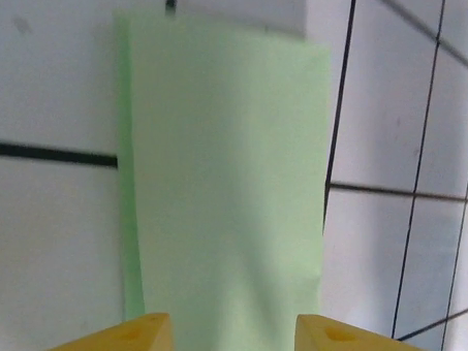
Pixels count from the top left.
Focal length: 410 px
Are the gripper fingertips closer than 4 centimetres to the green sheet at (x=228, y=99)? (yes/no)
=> no
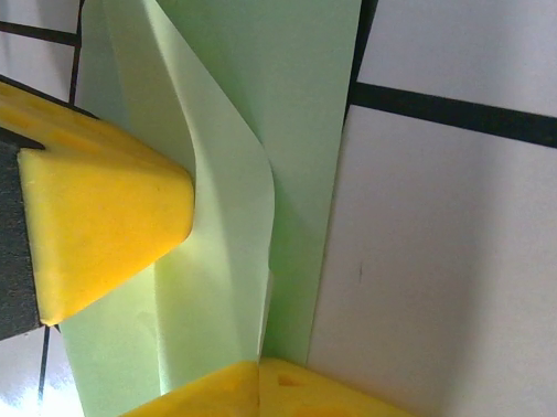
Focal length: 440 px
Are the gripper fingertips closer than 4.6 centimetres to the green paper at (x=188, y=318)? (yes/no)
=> yes
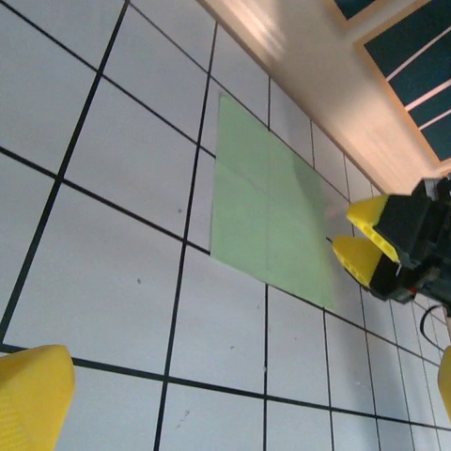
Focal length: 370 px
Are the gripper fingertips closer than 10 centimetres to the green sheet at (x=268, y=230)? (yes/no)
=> no
